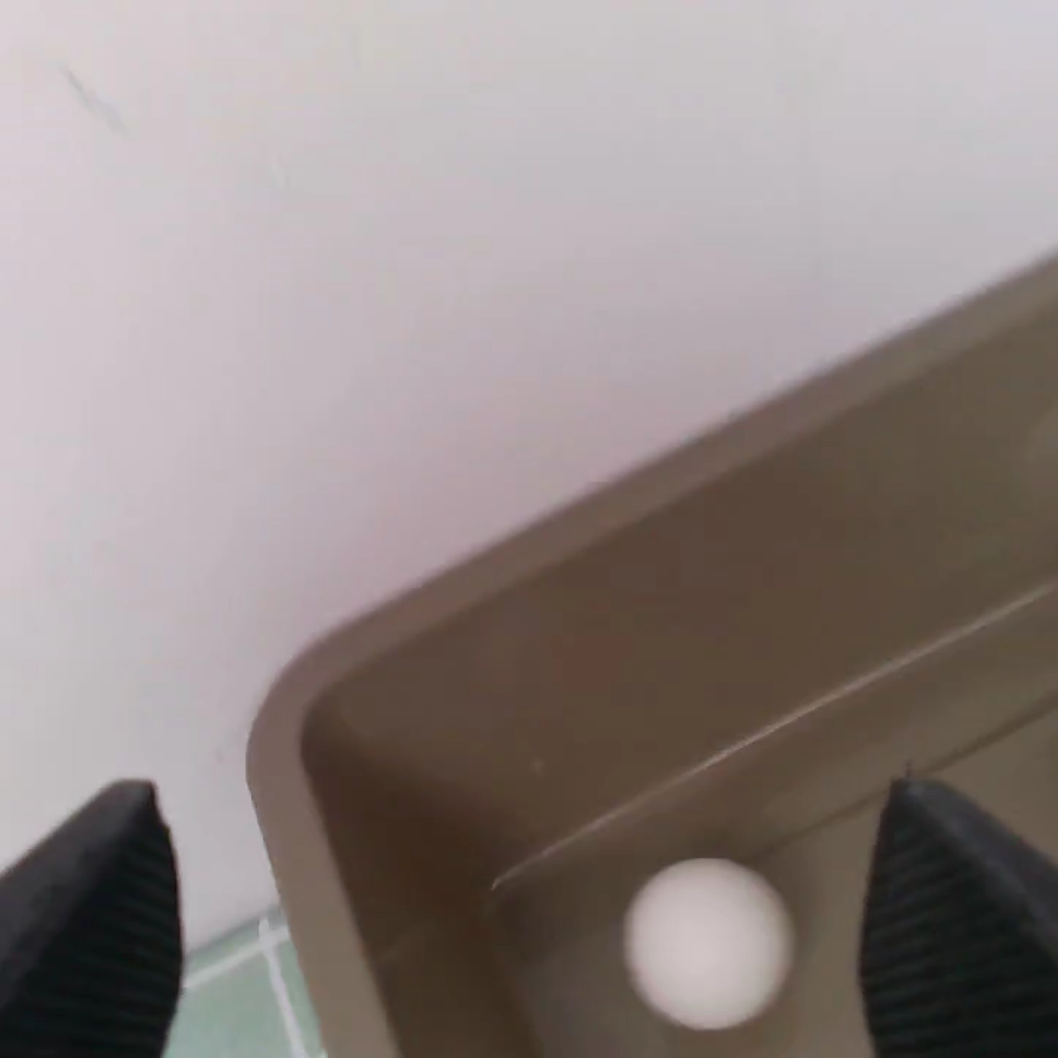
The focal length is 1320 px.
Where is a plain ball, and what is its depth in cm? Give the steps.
Position in the image: (710, 923)
Opposite edges: (625, 944), (792, 944)
Size in pixels = 792 - 625 = 167 px
Real size ≈ 4.1 cm
Distance from the camera = focal length · real size / size in pixels = 1320 · 4.1 / 167 = 32.4 cm
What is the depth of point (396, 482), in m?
0.297
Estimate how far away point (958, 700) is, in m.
0.367
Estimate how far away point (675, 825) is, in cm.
36.6
